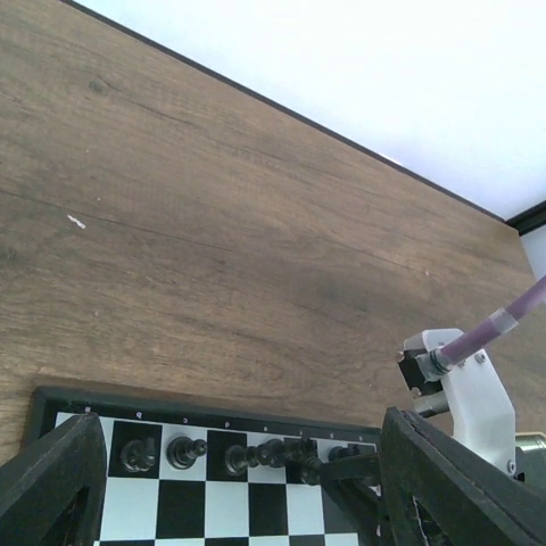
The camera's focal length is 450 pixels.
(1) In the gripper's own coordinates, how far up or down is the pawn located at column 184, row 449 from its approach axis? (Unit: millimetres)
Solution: down by 139
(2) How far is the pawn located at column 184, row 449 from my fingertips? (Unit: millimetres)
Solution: 194
